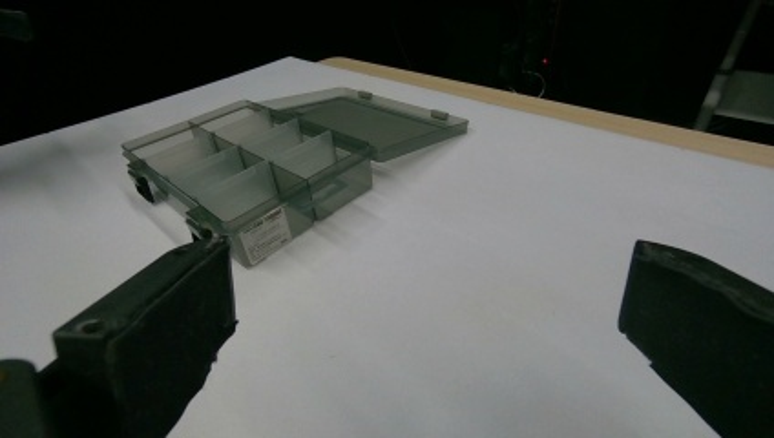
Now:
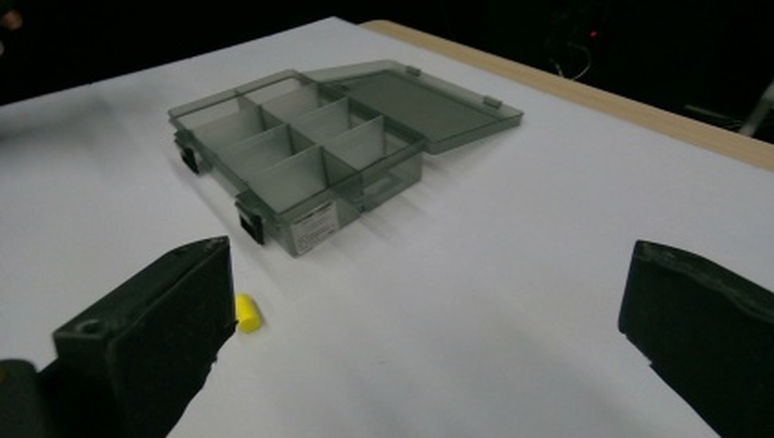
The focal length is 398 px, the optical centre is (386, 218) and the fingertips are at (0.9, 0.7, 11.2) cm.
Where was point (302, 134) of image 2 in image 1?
[252, 153]
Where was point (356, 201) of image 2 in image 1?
[304, 206]
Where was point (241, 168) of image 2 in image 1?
[192, 188]
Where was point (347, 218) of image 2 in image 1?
[299, 227]
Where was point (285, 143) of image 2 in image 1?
[238, 163]
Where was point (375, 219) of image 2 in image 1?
[327, 227]
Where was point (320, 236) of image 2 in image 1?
[272, 245]
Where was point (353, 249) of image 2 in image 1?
[306, 256]
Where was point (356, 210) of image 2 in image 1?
[308, 219]
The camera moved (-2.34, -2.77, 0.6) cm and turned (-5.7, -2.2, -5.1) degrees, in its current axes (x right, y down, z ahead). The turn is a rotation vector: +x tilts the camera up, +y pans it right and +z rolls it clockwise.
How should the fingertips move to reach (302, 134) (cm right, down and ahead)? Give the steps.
Same point in image 1: (252, 153)
Lens distortion: small
Without the rotation = (252, 153) rotated by (5.7, 2.2, 5.1) degrees = (274, 101)
Disparity in y = 101 - 134 = -33 px
Pixels from centre = 101 - 218 = -117 px
Depth = (focal length × move down - pixels from centre × move ahead) / disparity = (398 × (-2.77) - (-117) × 0.6) / (-33) = (-1102.46 - (-70.2)) / (-33) = -1032.26 / (-33) = 31.3 cm
Right of the camera = (x - centre x) × depth / focal length = (302 - 386) × 31.3 / 398 = -6.6 cm
Down from the camera = (y - centre y) × depth / focal length = (134 - 218) × 31.3 / 398 = -6.6 cm
From the fingertips = (right, down, depth) - fingertips = (-6.6, -6.6, 31.3) - (0.9, 0.7, 11.2) = (-7.5, -7.3, 20.1) cm
Between the fingers? no
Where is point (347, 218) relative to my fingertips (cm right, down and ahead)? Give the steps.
Same point in image 1: (299, 227)
Lens distortion: small
Without the rotation = (299, 227) rotated by (5.7, 2.2, 5.1) degrees = (316, 180)
Disparity in y = 180 - 218 = -38 px
Pixels from centre = 180 - 218 = -38 px
Depth = (focal length × move down - pixels from centre × move ahead) / disparity = (398 × (-2.77) - (-38) × 0.6) / (-38) = (-1102.46 - (-22.8)) / (-38) = -1079.66 / (-38) = 28.4 cm
Right of the camera = (x - centre x) × depth / focal length = (347 - 386) × 28.4 / 398 = -2.8 cm
Down from the camera = (y - centre y) × depth / focal length = (218 - 218) × 28.4 / 398 = 0.0 cm
From the fingertips = (right, down, depth) - fingertips = (-2.8, 0.0, 28.4) - (0.9, 0.7, 11.2) = (-3.7, -0.7, 17.2) cm
Between the fingers? no
